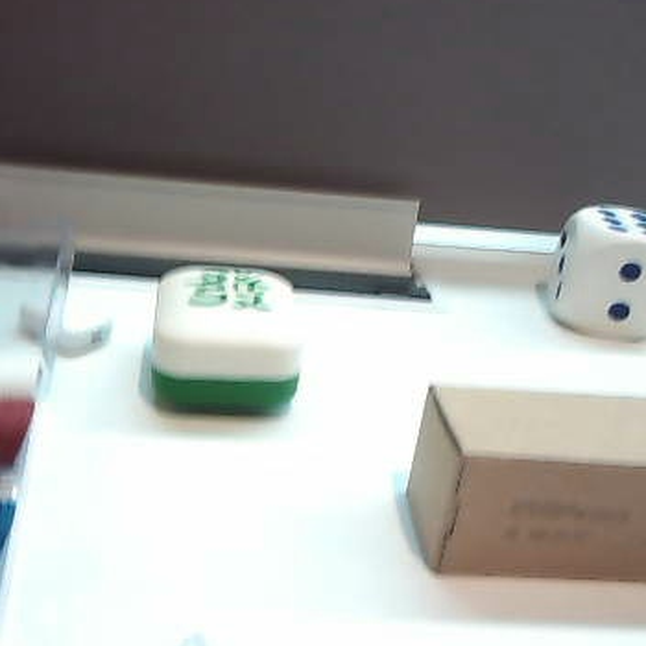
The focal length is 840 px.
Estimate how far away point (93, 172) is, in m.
0.71
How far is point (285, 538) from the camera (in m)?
0.40
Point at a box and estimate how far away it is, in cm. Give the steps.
Pixel: (532, 482)
Opposite edges: (628, 578), (638, 399)
Apparent size = sqrt((638 - 628)^2 + (578 - 399)^2) = 179 px
True size: about 8.5 cm
Depth = focal length * true size / apparent size = 840 * 8.5 / 179 = 39.9 cm
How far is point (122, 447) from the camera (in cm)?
44.7
